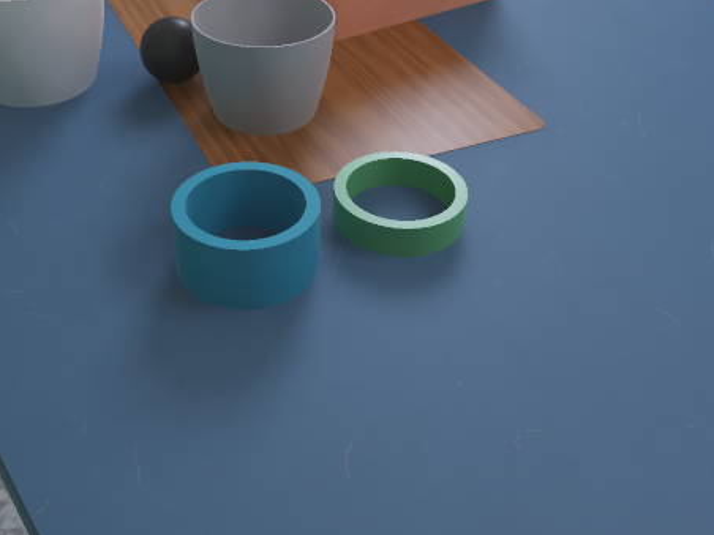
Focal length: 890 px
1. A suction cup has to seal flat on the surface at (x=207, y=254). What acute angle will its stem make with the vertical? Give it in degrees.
90 deg.
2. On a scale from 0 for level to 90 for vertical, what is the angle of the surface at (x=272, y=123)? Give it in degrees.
75 deg.
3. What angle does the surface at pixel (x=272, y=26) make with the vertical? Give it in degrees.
8 deg.
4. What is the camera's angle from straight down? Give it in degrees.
50 deg.
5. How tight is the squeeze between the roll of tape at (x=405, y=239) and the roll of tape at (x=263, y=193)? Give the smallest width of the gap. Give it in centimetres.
2.3 cm.
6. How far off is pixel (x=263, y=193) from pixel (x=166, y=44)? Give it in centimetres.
20.9 cm.
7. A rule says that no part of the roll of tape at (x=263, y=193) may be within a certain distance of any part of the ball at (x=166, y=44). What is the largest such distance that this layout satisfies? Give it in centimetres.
18.6 cm.
